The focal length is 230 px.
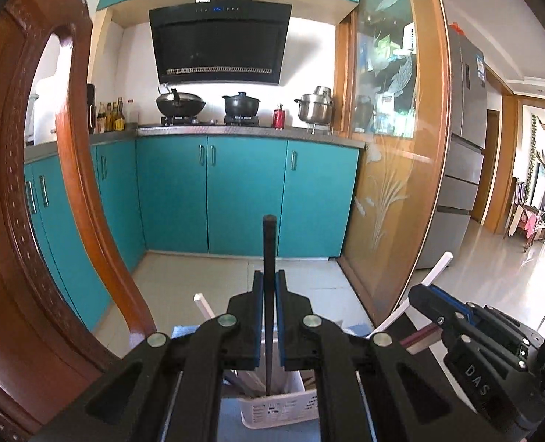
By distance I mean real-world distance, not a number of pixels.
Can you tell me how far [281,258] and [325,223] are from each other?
350 millimetres

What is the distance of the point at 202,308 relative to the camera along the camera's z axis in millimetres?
175

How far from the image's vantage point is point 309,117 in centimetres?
140.6

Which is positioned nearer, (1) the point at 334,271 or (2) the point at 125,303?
(2) the point at 125,303

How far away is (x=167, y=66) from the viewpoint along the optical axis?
1173 mm

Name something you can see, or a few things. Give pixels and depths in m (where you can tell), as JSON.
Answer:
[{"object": "chair", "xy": [6, 205]}, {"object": "basket", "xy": [277, 407], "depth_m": 0.183}]

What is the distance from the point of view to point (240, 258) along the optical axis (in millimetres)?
1359

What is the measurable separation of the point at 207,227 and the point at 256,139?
558mm

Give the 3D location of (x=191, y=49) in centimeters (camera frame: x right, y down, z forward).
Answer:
(-52.6, -113.4, 109.3)

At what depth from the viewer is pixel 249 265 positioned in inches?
51.69

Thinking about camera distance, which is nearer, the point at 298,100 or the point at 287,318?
the point at 287,318

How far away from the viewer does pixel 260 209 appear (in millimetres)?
1249

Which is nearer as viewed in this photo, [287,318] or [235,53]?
[287,318]

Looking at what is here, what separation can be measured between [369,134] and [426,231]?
0.673 m

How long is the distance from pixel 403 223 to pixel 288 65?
133.7 centimetres

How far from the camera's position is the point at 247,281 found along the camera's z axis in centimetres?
117.7

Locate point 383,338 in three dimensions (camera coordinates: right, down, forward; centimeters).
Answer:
(4.0, 4.2, 6.6)

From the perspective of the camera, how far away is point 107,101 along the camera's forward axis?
45.36 inches
